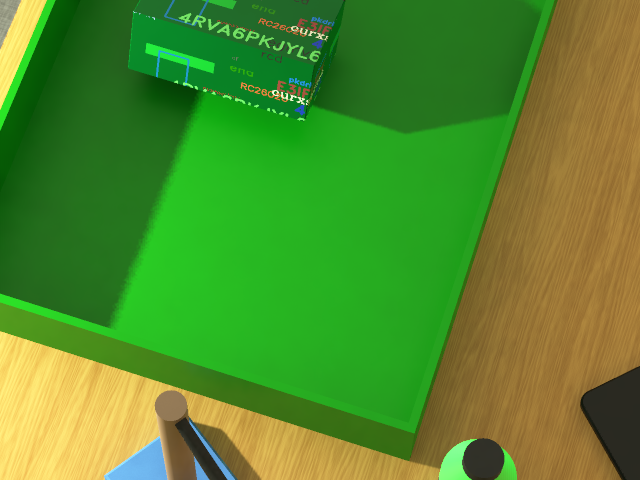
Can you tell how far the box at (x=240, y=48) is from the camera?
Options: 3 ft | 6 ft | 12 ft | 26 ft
6 ft
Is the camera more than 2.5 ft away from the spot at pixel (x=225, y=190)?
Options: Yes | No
Yes
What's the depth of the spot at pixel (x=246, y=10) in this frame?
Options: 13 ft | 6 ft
6 ft
